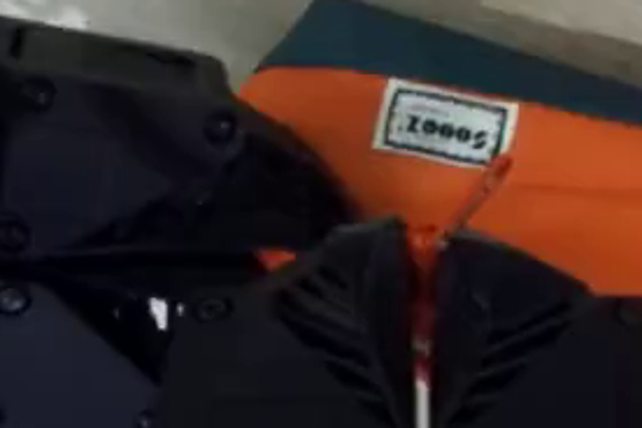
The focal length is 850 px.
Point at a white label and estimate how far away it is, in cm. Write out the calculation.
Location: (438, 126)
Edges: (379, 112), (509, 138)
Apparent size = sqrt((509 - 379)^2 + (138 - 112)^2) = 133 px
True size: about 3.7 cm
Depth = focal length * true size / apparent size = 850 * 3.7 / 133 = 23.6 cm
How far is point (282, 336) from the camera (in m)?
0.157
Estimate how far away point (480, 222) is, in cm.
23.0
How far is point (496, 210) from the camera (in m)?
0.231
